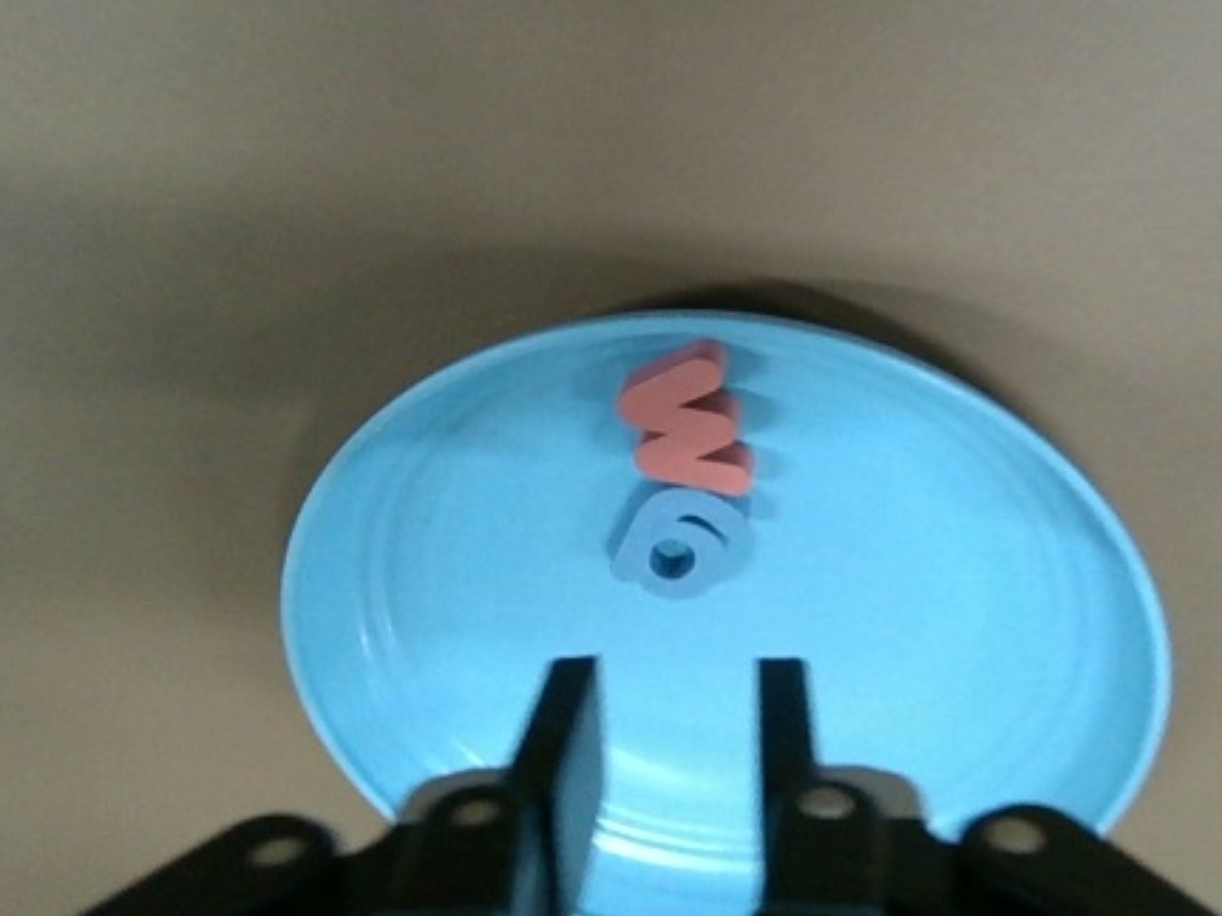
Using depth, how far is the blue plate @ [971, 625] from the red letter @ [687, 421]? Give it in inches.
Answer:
roughly 3.4in
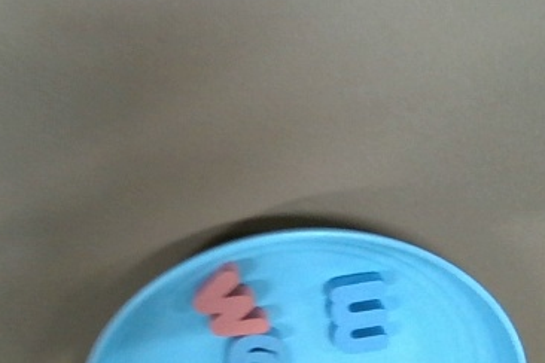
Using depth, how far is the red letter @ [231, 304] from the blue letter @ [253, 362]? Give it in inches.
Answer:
roughly 1.5in
